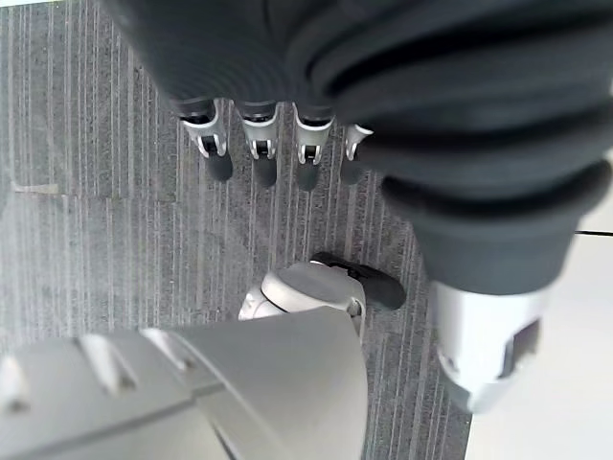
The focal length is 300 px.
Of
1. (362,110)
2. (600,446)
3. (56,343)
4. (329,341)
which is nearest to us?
(362,110)

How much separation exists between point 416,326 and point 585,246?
1.005ft

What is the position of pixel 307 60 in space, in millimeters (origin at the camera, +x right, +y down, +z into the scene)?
(-1, -34, 54)

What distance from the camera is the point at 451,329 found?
6.4 centimetres

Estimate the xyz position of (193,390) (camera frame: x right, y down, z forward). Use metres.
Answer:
(-0.034, 0.041, 0.087)

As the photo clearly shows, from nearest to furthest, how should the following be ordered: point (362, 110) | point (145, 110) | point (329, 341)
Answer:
point (362, 110) → point (329, 341) → point (145, 110)

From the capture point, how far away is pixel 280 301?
0.763ft

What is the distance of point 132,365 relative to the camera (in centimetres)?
8.7

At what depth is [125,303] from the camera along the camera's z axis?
2.065ft

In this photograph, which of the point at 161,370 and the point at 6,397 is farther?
the point at 161,370

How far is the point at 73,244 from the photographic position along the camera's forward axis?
623 mm

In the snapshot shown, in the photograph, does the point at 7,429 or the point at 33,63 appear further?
the point at 33,63

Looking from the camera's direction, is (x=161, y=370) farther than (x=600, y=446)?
No

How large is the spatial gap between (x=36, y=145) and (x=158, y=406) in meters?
0.770

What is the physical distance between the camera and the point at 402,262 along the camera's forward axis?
0.551 meters

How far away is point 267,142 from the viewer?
16.3 cm

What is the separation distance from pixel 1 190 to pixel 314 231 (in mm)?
664

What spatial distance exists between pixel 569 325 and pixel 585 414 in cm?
10.7

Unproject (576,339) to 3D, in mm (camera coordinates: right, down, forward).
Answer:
(341, 119, 386)

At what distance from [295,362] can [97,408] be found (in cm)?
6.7

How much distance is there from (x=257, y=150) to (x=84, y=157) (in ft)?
1.986

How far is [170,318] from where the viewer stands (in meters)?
0.623

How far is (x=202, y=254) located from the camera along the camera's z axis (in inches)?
23.38
